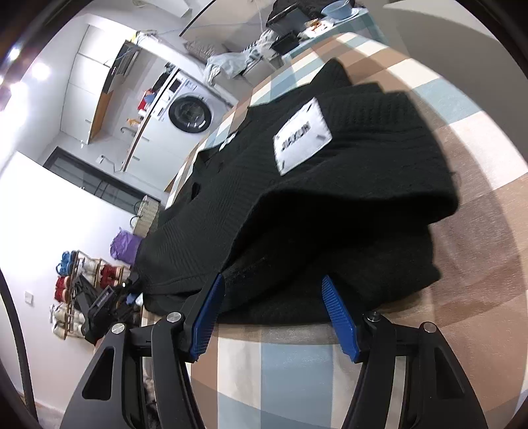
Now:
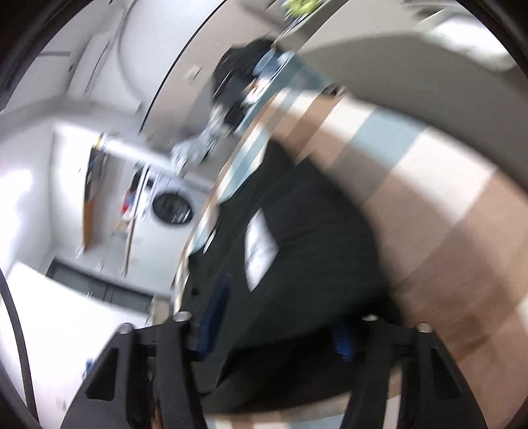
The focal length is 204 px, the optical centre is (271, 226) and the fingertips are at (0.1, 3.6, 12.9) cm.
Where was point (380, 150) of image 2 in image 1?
[439, 106]
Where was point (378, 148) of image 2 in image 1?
[438, 104]
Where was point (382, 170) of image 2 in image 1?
[436, 122]
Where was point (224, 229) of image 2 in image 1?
[248, 131]
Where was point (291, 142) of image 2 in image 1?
[350, 72]
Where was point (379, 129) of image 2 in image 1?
[442, 91]
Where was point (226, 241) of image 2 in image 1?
[247, 141]
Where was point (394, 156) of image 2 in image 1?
[450, 116]
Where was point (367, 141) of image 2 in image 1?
[428, 95]
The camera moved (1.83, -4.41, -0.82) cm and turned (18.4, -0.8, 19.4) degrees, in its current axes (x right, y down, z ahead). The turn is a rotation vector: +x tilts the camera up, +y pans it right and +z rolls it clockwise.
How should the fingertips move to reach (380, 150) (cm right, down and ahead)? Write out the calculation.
Match in image 1: (439, 106)
Lens distortion: too large to triangulate
Depth by eye: about 14.8 cm
Right of the camera: about 9.4 cm
Down from the camera: about -6.6 cm
Offset = (right, down, depth) - fingertips = (9.4, -6.6, 14.8) - (0.1, 3.6, 12.9) = (9.3, -10.2, 1.9) cm
Would the fingertips close on that exact spot? no
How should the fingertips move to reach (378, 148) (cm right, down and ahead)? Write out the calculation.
Match in image 1: (438, 104)
Lens distortion: too large to triangulate
Depth by eye: about 15.0 cm
Right of the camera: about 9.4 cm
Down from the camera: about -6.9 cm
Offset = (right, down, depth) - fingertips = (9.4, -6.9, 15.0) - (0.1, 3.6, 12.9) = (9.3, -10.5, 2.1) cm
Would the fingertips close on that exact spot? no
